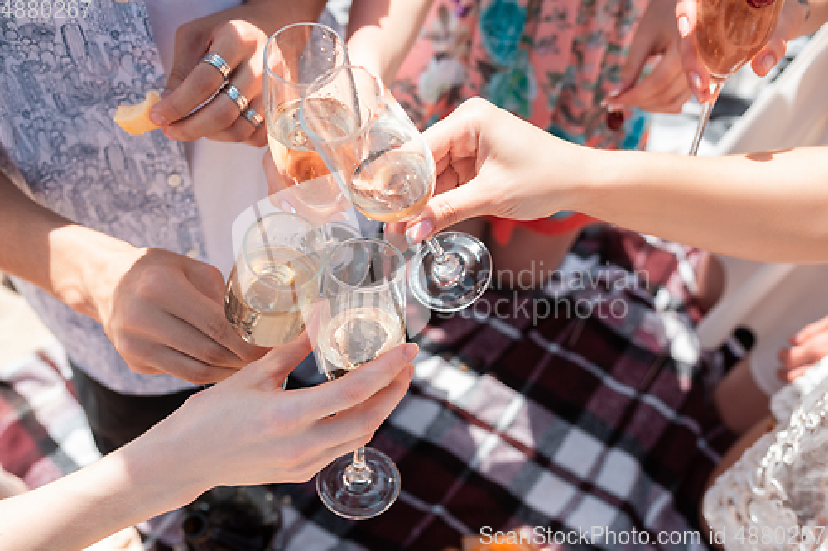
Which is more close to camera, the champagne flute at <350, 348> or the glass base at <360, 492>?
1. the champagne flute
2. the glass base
1.
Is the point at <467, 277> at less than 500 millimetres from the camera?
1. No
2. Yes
1.
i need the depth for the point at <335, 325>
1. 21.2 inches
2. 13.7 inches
1.
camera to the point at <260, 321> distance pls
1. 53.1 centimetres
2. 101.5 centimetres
1.
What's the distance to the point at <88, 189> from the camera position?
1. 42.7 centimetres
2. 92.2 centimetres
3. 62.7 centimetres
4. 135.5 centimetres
3.
